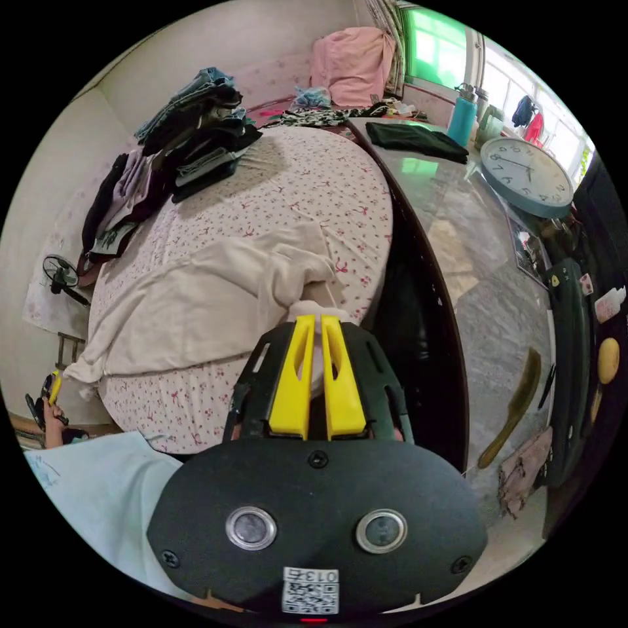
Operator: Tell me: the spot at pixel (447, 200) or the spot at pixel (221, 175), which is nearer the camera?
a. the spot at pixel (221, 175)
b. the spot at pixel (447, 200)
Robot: b
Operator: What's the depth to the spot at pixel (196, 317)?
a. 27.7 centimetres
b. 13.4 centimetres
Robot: a
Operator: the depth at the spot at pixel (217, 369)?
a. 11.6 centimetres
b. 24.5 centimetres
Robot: b
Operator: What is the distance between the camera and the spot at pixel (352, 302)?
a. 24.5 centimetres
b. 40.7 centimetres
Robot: a
